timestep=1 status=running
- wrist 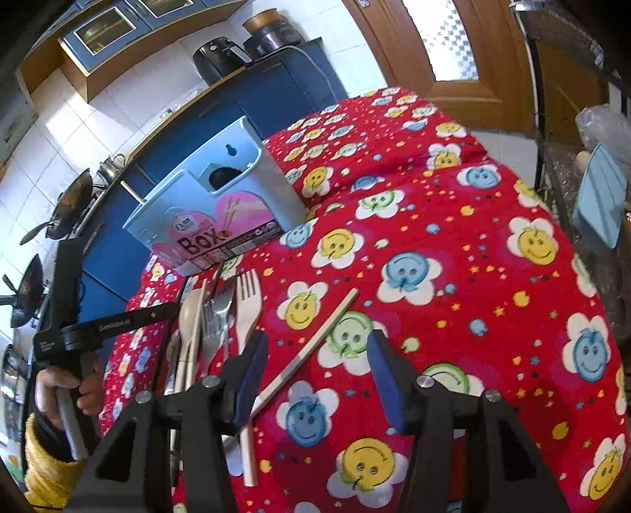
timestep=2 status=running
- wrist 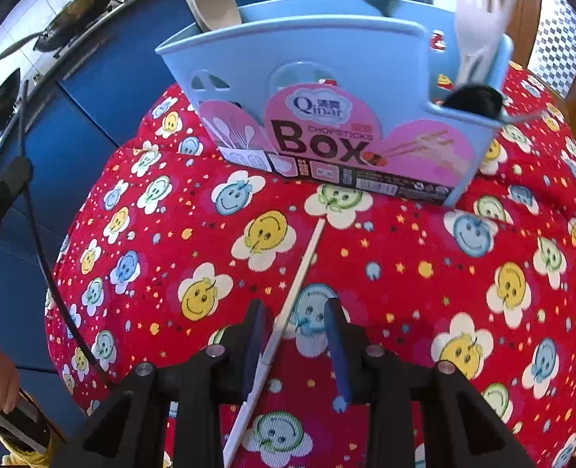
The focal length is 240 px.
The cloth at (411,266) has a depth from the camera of 12.1 centimeters.
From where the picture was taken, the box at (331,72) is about 8.3 centimeters away.
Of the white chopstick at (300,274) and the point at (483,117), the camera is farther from the white chopstick at (300,274).
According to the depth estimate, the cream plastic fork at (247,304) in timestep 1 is 19.1 centimeters from the camera.
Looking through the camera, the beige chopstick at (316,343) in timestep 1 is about 13.8 centimeters away.
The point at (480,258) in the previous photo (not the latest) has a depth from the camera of 11.8 centimeters.
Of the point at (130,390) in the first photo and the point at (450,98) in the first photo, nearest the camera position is the point at (130,390) in the first photo.
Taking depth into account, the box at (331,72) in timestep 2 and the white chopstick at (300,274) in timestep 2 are 10.4 centimeters apart.
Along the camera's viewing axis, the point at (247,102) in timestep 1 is 80.2 centimeters out.
